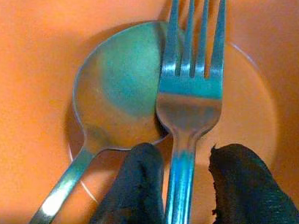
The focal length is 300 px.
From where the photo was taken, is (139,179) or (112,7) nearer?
(139,179)

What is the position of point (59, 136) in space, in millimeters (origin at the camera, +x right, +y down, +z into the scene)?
(-37, 10, 122)

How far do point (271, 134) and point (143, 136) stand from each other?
61mm

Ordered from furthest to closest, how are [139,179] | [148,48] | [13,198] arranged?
[148,48]
[13,198]
[139,179]

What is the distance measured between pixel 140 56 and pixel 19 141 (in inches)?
2.32

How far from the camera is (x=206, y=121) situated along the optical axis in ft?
0.374

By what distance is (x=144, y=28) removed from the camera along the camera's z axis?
13.3 centimetres

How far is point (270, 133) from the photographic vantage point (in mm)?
134

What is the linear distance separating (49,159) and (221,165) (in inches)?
2.69

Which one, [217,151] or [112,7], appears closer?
[217,151]

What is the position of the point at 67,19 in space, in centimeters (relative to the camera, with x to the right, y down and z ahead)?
(-3.3, -3.7, 12.5)

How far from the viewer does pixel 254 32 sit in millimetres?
141

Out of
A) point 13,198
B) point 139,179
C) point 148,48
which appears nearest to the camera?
point 139,179

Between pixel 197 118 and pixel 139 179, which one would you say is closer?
pixel 139 179

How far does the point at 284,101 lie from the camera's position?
0.443ft

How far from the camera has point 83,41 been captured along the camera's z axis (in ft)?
0.423

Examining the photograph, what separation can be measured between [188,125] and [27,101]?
6.4cm

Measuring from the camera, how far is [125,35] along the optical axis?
0.430 feet

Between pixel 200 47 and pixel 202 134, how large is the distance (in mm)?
38

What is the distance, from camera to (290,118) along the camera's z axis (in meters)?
0.132

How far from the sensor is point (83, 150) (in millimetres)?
114

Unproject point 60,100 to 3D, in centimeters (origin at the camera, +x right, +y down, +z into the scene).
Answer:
(-3.7, -0.5, 12.6)
